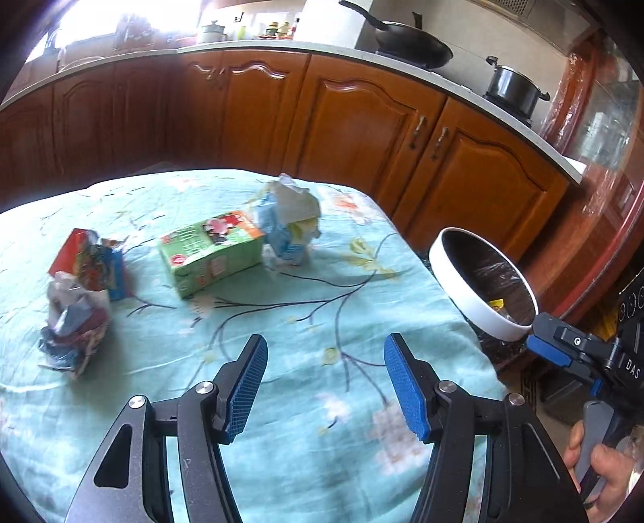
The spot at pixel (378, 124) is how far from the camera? 24.6 inches
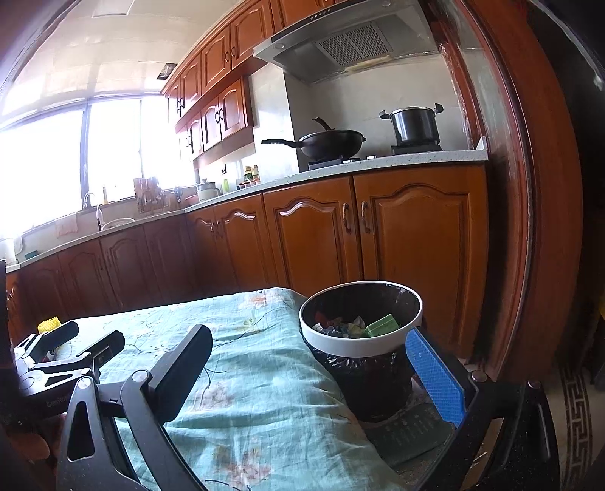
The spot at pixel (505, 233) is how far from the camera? 20.9 inches
